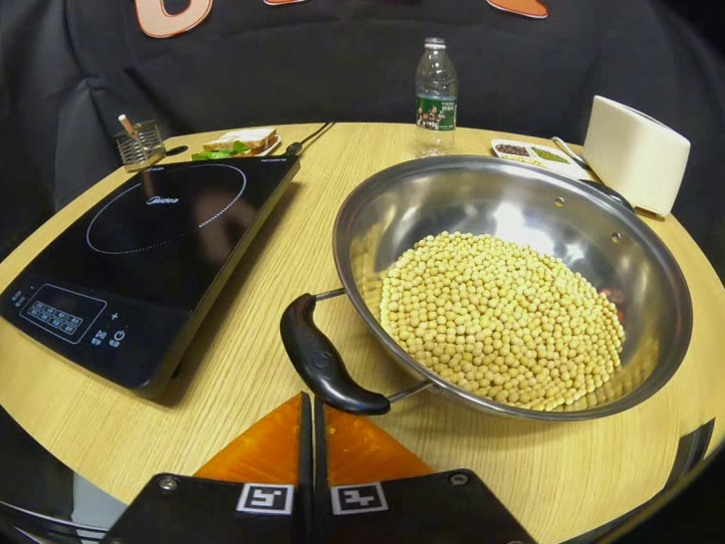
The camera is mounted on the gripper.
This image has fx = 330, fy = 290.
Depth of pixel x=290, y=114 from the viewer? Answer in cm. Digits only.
70.6
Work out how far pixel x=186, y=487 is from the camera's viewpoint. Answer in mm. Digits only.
59
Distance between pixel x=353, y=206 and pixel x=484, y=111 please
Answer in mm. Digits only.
633
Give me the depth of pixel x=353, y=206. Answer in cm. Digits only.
23.5
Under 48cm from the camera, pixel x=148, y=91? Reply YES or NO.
NO
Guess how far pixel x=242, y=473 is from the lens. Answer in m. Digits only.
0.079
